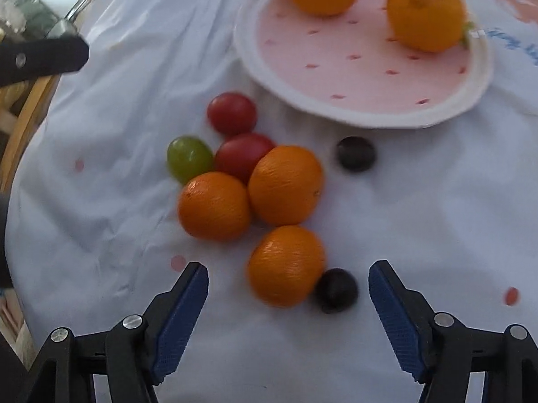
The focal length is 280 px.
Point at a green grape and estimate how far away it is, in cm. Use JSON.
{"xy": [189, 158], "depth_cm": 15.9}
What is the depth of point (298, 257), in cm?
12.5
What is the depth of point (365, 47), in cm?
18.9
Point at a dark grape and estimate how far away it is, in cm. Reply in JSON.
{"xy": [336, 290], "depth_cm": 13.3}
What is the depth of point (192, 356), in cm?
13.5
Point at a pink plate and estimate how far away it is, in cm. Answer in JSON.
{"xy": [255, 61], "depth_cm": 17.1}
